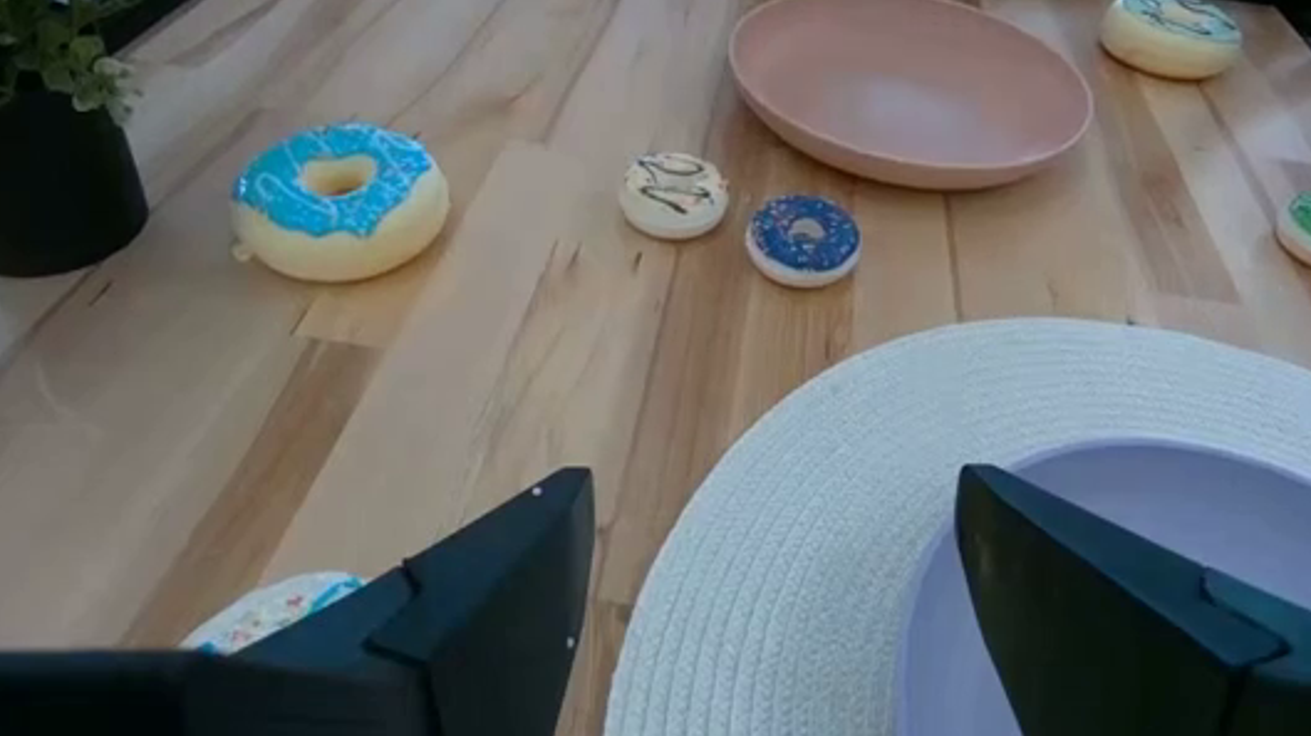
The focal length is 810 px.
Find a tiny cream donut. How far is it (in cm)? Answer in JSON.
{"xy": [1168, 33], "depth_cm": 48.3}
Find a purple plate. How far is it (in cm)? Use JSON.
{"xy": [1235, 511], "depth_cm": 25.7}
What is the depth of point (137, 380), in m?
0.279
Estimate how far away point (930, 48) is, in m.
0.473
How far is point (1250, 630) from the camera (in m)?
0.063
